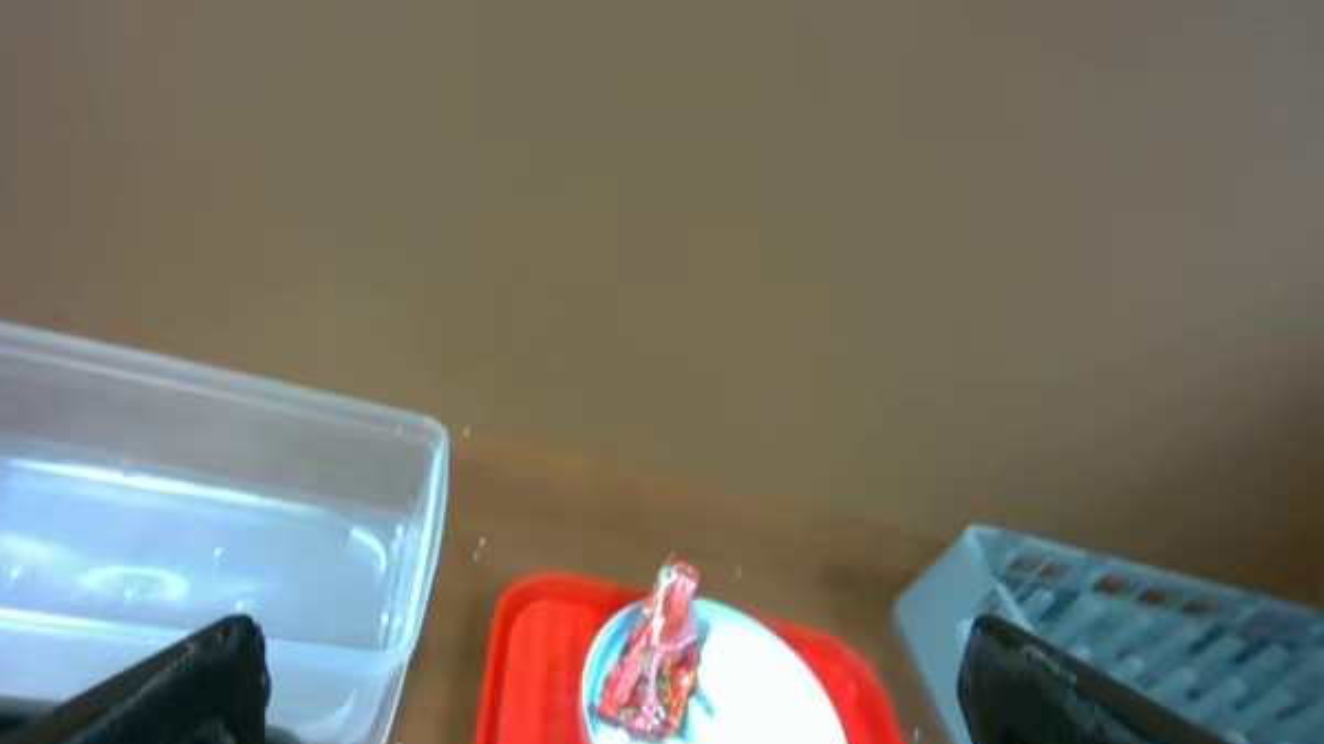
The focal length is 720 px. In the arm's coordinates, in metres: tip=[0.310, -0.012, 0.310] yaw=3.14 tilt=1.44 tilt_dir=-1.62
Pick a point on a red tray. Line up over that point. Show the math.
Red tray: pixel (557, 608)
Spot straight below the gripper: below the picture
Offset right in the picture ≈ 0.067 m
Offset up in the picture ≈ 0.277 m
Picture right, in the arm's axes = (cos(yaw), sin(yaw)) = (cos(3.14), sin(3.14)) = (-1.000, 0.002)
Picture up, in the arm's axes = (-sin(yaw), cos(yaw)) = (-0.002, -1.000)
Move = offset right × picture right + offset up × picture up = 0.067 × (-1.000, 0.002) + 0.277 × (-0.002, -1.000) = (-0.068, -0.277) m
Goal = tip + move = (0.310, -0.012) + (-0.068, -0.277) = (0.242, -0.289) m
Distance to move = √((-0.068)² + (-0.277)²) = 0.285 m
Lined up already (within 0.02 m)? 0.285 ≥ 0.02, so no
